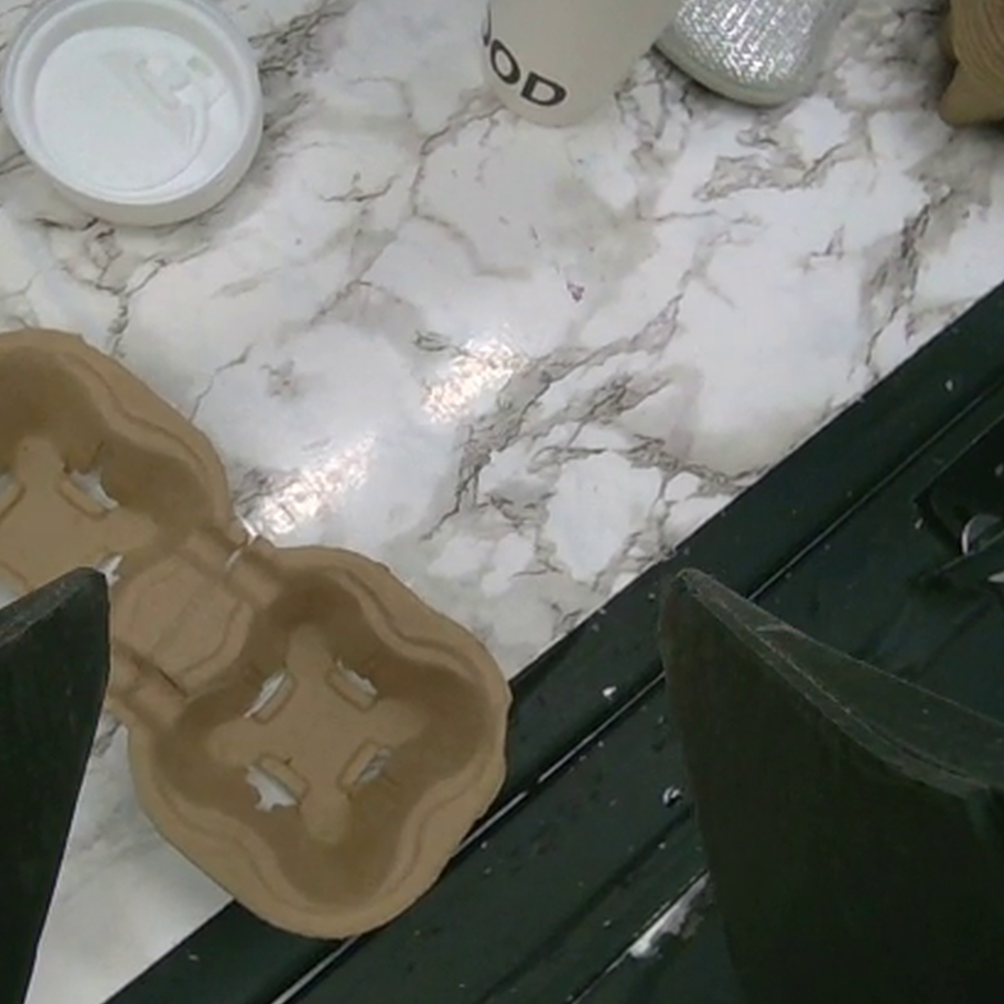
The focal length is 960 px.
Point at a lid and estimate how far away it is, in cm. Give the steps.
Location: (128, 82)
Edges: (44, 3), (229, 189)
Apparent span = sqrt((229 - 44)^2 + (189 - 3)^2) = 262 px
Physical span ≈ 9.6 cm
Distance from the camera = focal length * physical span / apparent span = 960 * 9.6 / 262 = 35.2 cm
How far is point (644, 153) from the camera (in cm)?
43.4
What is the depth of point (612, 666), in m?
0.367
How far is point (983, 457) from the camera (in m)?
0.418
